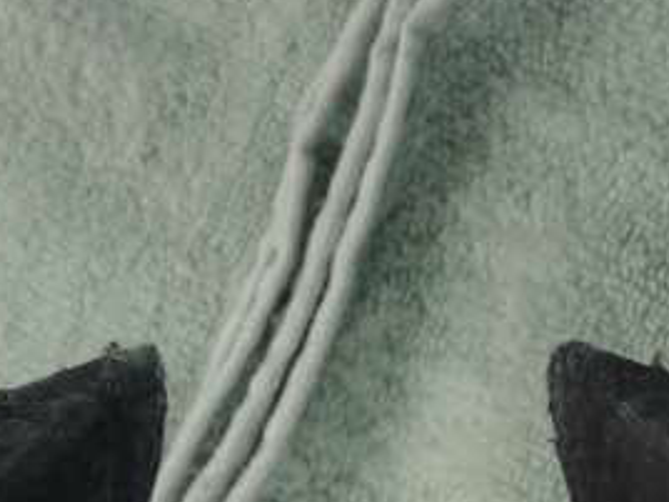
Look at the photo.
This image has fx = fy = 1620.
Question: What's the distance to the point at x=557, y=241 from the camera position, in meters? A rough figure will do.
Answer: 0.25

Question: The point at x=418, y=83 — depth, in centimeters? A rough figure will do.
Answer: 26

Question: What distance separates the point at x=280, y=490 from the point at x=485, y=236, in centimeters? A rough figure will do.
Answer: 5

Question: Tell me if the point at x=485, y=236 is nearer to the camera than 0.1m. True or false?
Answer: False

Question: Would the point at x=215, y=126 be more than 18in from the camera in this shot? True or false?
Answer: False

